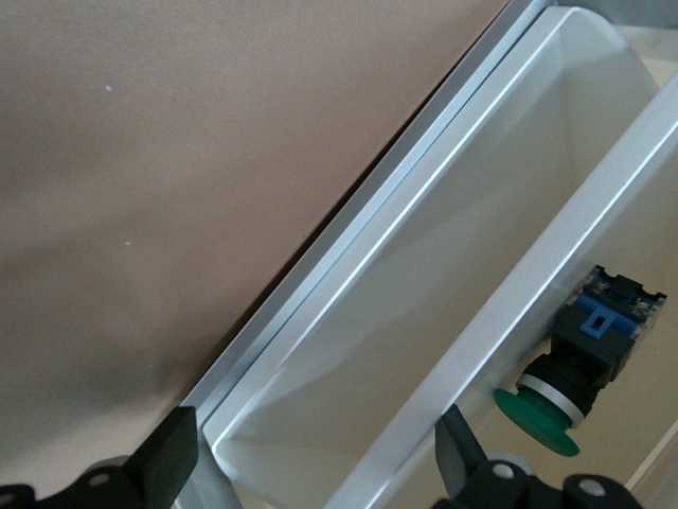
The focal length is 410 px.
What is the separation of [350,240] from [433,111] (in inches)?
2.67

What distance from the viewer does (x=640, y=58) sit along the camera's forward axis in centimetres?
18.6

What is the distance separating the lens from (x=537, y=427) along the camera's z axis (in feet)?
0.565

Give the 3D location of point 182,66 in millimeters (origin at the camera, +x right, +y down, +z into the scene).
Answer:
(-48, -58, 122)

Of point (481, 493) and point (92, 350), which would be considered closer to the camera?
point (481, 493)

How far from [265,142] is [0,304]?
99 millimetres

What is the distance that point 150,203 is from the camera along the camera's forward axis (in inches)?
5.39

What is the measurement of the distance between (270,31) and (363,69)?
42mm

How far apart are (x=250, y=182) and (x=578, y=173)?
191mm

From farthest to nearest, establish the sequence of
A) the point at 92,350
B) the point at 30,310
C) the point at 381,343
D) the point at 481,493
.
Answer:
the point at 381,343, the point at 92,350, the point at 30,310, the point at 481,493

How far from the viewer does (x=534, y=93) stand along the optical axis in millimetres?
190

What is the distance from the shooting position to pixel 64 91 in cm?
10.8

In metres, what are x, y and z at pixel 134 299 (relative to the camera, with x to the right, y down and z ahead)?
(-0.077, 0.015, 0.151)

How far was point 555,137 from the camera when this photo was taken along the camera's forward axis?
21.5cm

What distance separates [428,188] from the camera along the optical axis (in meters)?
0.179

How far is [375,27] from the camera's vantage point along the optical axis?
0.502 ft

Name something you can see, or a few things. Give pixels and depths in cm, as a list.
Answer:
- green button [576, 354]: 18.0 cm
